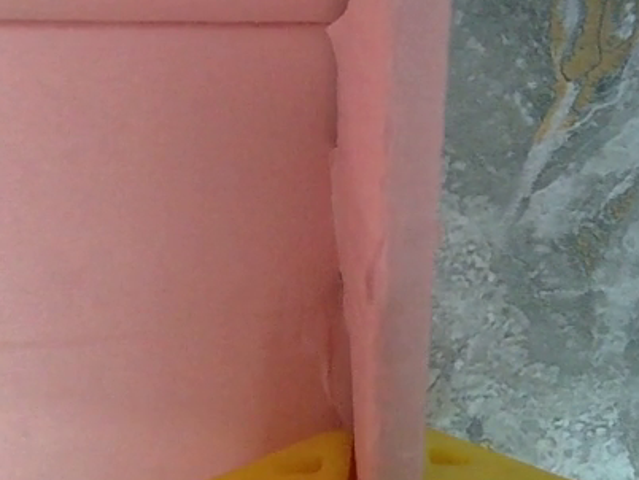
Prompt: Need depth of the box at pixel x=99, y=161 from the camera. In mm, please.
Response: Its depth is about 85mm.

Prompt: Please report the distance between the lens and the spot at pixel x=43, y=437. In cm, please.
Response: The spot at pixel x=43, y=437 sits about 9.3cm away.

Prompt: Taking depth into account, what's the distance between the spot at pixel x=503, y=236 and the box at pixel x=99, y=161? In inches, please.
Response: roughly 2.4in

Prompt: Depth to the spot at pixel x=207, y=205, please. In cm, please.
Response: 8.8cm from the camera.

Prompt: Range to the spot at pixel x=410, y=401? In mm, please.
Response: 60mm from the camera.

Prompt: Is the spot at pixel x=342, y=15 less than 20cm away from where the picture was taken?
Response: yes

